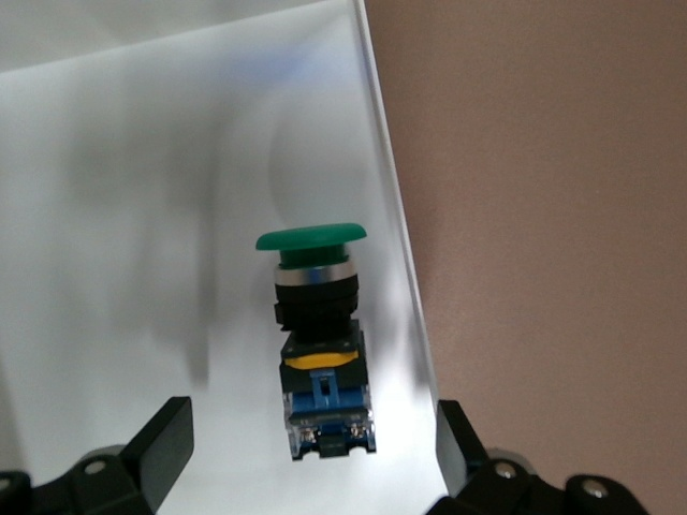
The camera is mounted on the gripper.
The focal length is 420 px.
How far is it from the fingertips to the button seen at x=318, y=344 in millimetres?
Answer: 38 millimetres.
